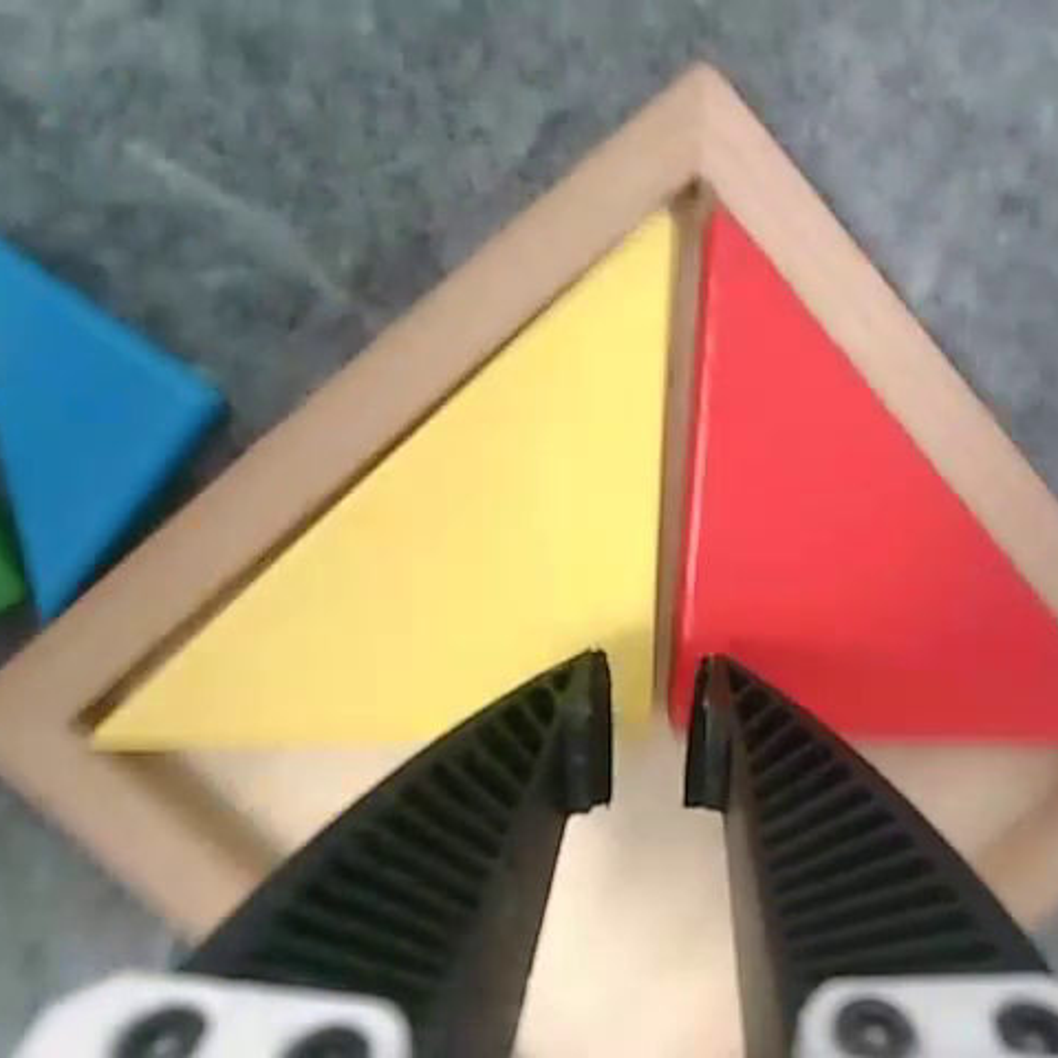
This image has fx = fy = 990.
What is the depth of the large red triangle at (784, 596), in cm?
13.4
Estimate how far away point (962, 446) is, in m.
0.13
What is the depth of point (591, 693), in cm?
11.6
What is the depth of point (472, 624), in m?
0.13
